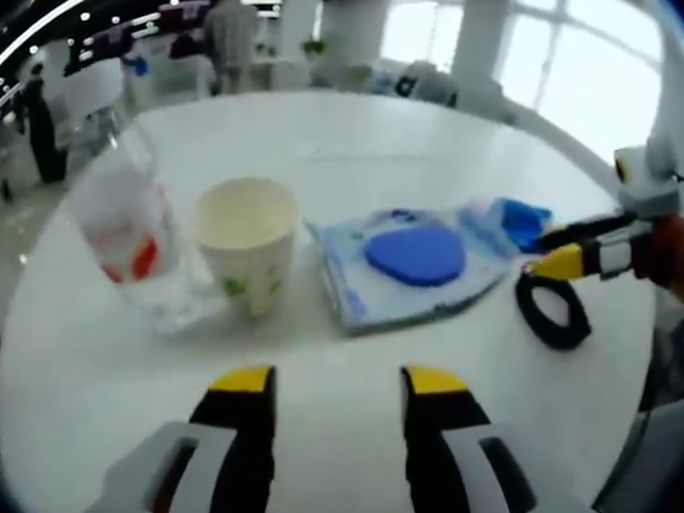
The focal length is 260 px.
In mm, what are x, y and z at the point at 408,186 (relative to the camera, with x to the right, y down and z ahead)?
(92, -97, 344)

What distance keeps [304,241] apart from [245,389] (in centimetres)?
16.4

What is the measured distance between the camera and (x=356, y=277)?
20.1cm

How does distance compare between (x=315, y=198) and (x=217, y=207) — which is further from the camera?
(x=315, y=198)

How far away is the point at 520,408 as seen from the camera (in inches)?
5.49

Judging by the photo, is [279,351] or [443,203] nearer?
[279,351]

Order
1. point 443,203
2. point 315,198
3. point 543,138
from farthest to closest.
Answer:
1. point 543,138
2. point 443,203
3. point 315,198

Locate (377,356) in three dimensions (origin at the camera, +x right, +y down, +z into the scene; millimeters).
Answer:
(24, 68, 166)

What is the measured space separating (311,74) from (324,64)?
0.344 meters

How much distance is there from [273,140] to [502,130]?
3.851 feet

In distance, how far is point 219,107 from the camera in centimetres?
57.2

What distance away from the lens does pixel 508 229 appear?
0.914ft

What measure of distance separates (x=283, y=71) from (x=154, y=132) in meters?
2.380

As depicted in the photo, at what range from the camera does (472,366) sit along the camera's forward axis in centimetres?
16.6

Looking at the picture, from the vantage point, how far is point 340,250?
0.699ft

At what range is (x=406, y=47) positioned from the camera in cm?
281.9

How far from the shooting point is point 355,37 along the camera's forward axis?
3.436m

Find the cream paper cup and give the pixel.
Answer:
(247,240)

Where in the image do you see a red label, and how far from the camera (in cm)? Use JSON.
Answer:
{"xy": [144, 260], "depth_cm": 10.4}
